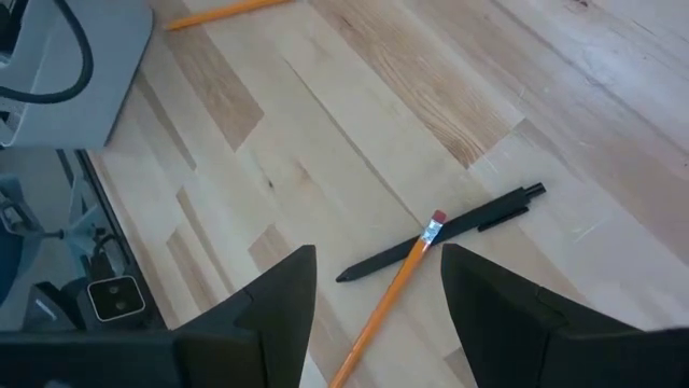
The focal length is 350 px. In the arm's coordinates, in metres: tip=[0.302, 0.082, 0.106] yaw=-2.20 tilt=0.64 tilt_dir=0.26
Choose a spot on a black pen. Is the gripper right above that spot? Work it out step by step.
Black pen: pixel (441, 233)
Where the gripper would land: (458, 232)
Error right in the image ≈ -0.010 m
Error up in the image ≈ -0.001 m
Image right, in the arm's axes = (cos(yaw), sin(yaw)) = (cos(-2.20), sin(-2.20)) = (-0.589, -0.808)
Image up, in the arm's axes = (-sin(yaw), cos(yaw)) = (0.808, -0.589)
Move = error right × image right + error up × image up = -0.010 × (-0.589, -0.808) + (-0.001) × (0.808, -0.589) = (0.005, 0.009) m
New position = tip + move = (0.302, 0.082) + (0.005, 0.009) = (0.307, 0.091) m
Distance to move = √(0.005² + 0.009²) = 0.010 m
Lined up (within 0.02 m)? 0.010 < 0.02, so yes
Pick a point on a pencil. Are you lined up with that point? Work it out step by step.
Pencil: pixel (393, 286)
Where the gripper would land: (458, 232)
Error right in the image ≈ -0.039 m
Error up in the image ≈ -0.036 m
Image right, in the arm's axes = (cos(yaw), sin(yaw)) = (cos(-2.20), sin(-2.20)) = (-0.589, -0.808)
Image up, in the arm's axes = (-sin(yaw), cos(yaw)) = (0.808, -0.589)
Move = error right × image right + error up × image up = -0.039 × (-0.589, -0.808) + (-0.036) × (0.808, -0.589) = (-0.006, 0.053) m
New position = tip + move = (0.302, 0.082) + (-0.006, 0.053) = (0.296, 0.135) m
Distance to move = √((-0.006)² + 0.053²) = 0.053 m
Lined up (within 0.02 m)? 0.053 ≥ 0.02, so no
